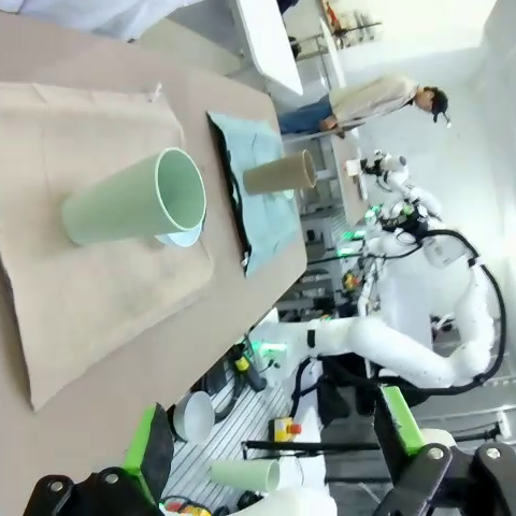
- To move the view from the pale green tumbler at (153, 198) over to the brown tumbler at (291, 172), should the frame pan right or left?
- right
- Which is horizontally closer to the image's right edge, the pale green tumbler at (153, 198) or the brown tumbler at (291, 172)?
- the brown tumbler
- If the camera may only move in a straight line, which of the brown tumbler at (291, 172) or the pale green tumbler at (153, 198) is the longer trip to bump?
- the brown tumbler
